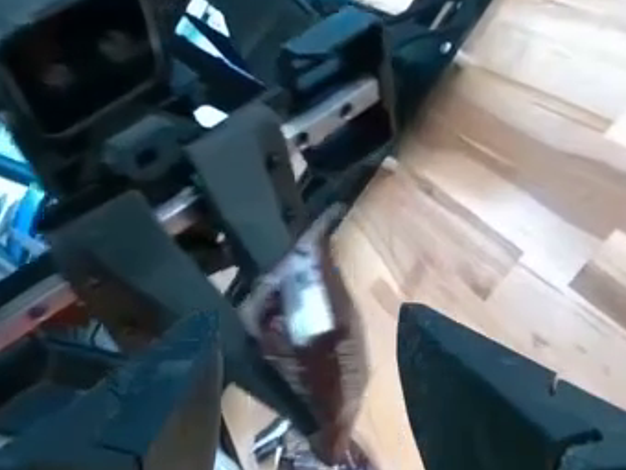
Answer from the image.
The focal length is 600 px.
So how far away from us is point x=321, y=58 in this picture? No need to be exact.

About 0.19 meters.

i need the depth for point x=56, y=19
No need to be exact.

It's 0.14 meters away.

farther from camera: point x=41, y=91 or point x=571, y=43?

My answer is point x=571, y=43.

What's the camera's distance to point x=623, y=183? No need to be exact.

About 0.38 meters from the camera.

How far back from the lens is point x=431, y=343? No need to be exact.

Around 0.09 meters.

